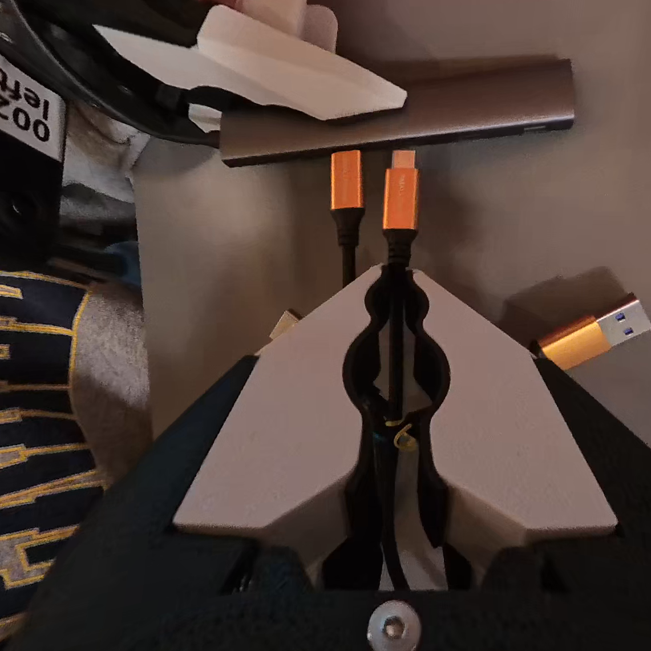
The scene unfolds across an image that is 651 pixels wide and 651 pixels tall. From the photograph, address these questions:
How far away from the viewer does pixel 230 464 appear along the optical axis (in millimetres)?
78

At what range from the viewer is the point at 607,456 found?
0.069m

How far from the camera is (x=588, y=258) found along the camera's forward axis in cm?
13.0

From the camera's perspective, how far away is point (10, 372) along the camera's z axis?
1.034 feet

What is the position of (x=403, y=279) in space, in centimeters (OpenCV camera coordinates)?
(2.5, -1.4, 13.3)

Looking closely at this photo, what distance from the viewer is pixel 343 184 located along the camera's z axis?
15.3cm

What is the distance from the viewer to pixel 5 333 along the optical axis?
1.038 feet

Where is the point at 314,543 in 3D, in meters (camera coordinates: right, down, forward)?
(-0.001, 0.033, 0.072)

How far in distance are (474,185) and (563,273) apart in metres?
0.046

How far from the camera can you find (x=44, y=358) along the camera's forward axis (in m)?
0.326

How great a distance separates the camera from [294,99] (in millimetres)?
148

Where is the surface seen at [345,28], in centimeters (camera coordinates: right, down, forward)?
(1.1, -13.4, 20.2)

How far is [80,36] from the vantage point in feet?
0.563
